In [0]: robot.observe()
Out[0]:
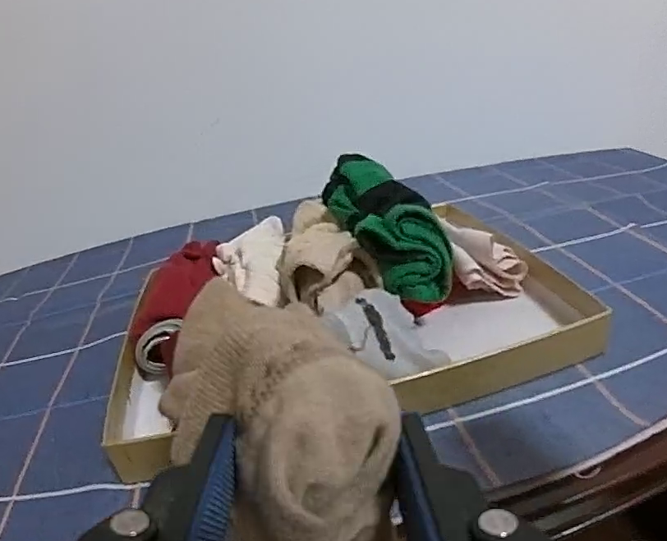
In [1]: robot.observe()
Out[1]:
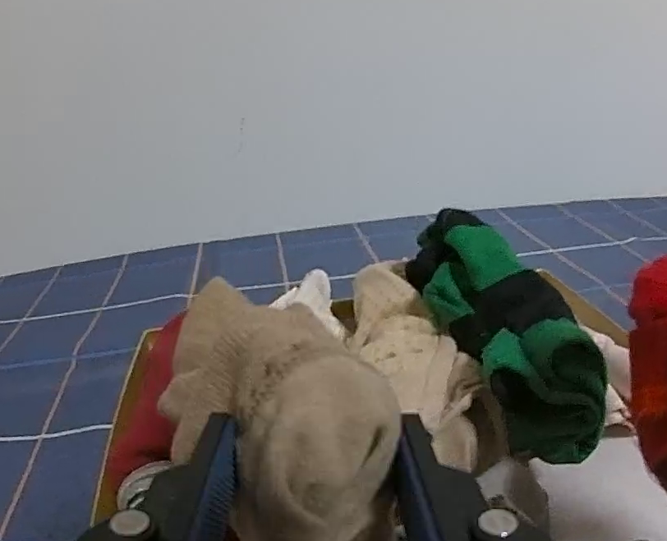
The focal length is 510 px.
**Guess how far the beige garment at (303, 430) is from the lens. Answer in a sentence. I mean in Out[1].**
The distance from the camera to the beige garment at (303, 430) is 3.7 in.

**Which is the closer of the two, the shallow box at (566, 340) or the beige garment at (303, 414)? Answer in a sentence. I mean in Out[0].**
Of the shallow box at (566, 340) and the beige garment at (303, 414), the lower depth value goes to the beige garment.

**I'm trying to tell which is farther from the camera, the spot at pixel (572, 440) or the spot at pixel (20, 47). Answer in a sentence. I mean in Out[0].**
Of the spot at pixel (572, 440) and the spot at pixel (20, 47), the more distant from the viewpoint is the spot at pixel (20, 47).

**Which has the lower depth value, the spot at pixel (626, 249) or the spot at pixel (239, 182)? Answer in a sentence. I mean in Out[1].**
Checking the spot at pixel (626, 249) against the spot at pixel (239, 182), the one with less depth is the spot at pixel (626, 249).

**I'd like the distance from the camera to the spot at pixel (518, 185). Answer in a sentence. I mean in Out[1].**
Along the camera's viewing axis, the spot at pixel (518, 185) is 24.1 in out.

